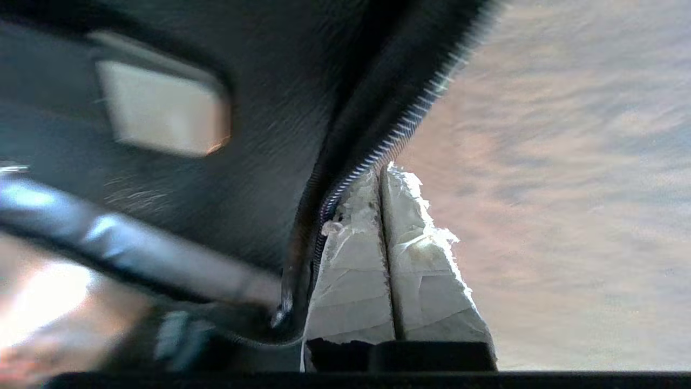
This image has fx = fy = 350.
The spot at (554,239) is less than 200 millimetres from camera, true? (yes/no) no
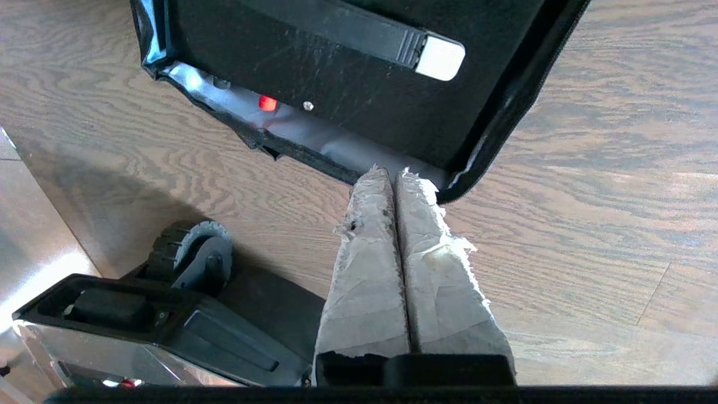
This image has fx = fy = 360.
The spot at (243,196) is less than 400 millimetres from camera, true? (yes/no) no
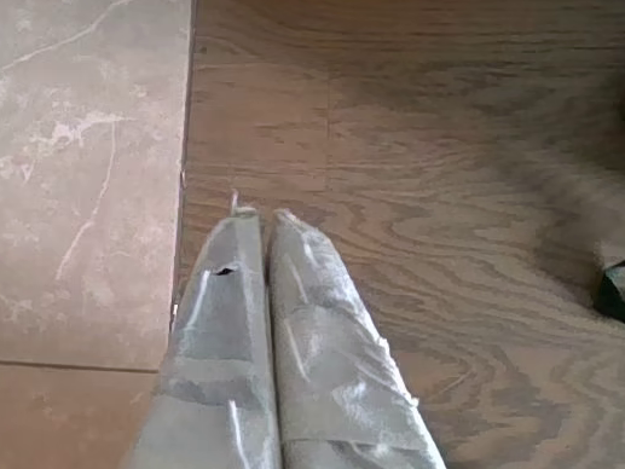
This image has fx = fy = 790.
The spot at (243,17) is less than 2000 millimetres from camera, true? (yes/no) yes
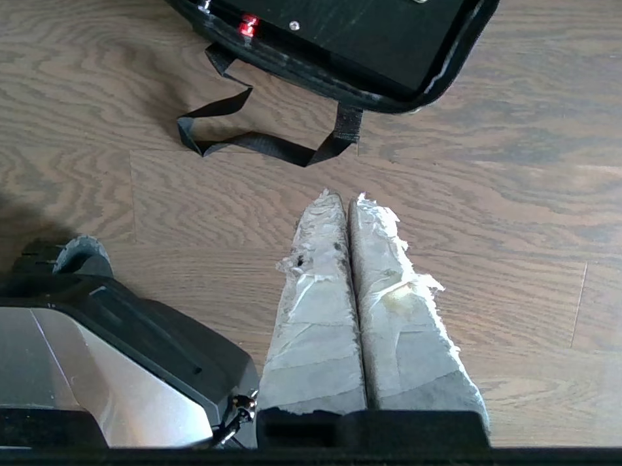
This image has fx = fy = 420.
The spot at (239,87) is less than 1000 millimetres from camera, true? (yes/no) yes
